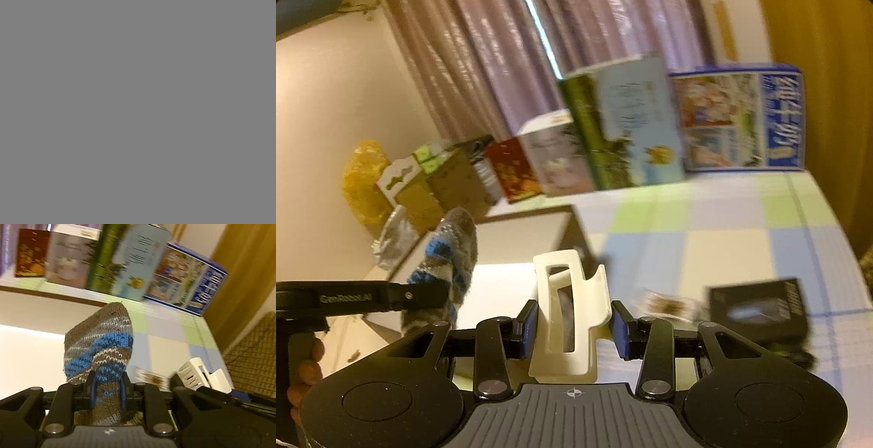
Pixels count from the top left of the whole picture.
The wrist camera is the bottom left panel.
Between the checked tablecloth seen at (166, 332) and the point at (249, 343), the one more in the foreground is the checked tablecloth seen at (166, 332).
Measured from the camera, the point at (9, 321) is 348 mm away.
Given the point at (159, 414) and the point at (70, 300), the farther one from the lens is the point at (70, 300).
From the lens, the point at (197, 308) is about 722 mm away.
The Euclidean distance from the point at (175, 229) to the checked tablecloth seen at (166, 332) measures 729 mm.
